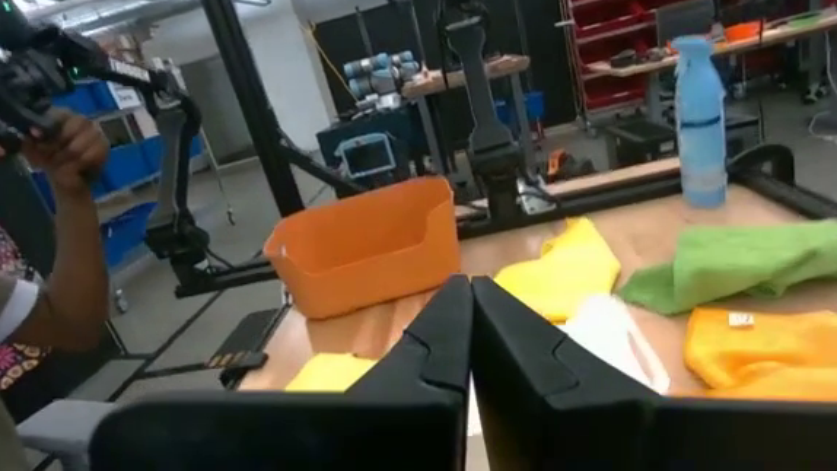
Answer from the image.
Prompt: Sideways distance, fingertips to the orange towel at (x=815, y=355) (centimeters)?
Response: 28.9 right

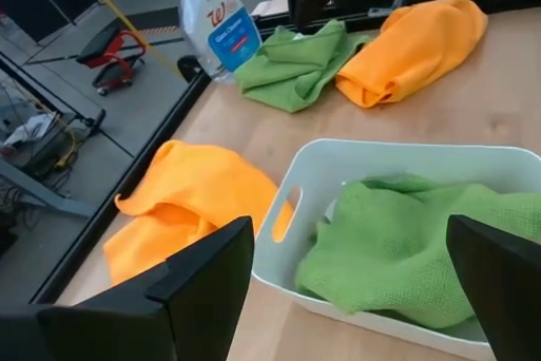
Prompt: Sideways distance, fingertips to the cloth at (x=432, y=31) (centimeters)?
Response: 13.4 right

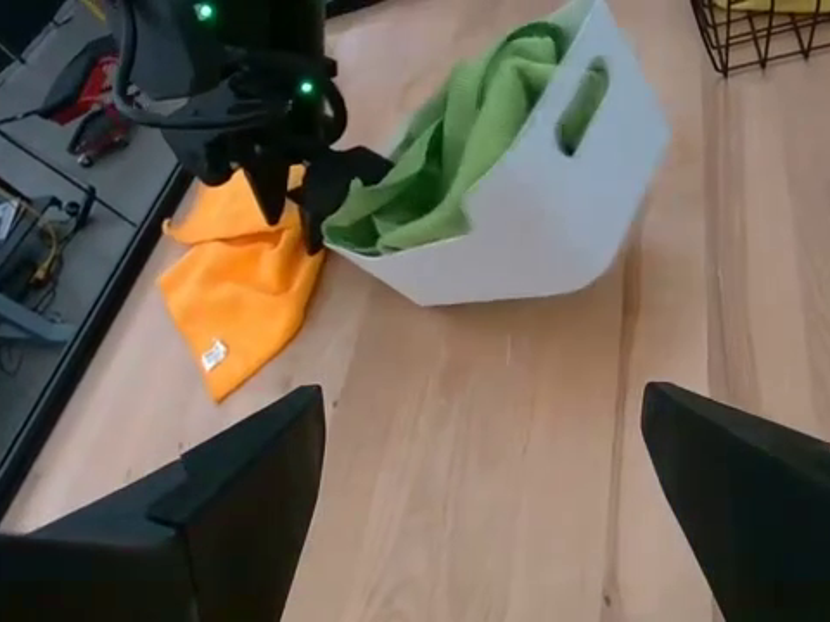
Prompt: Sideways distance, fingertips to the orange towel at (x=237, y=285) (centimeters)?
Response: 17.7 left

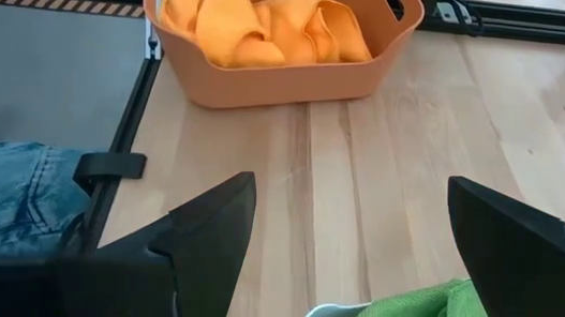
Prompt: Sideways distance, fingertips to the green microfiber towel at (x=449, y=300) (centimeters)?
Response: 7.2 right

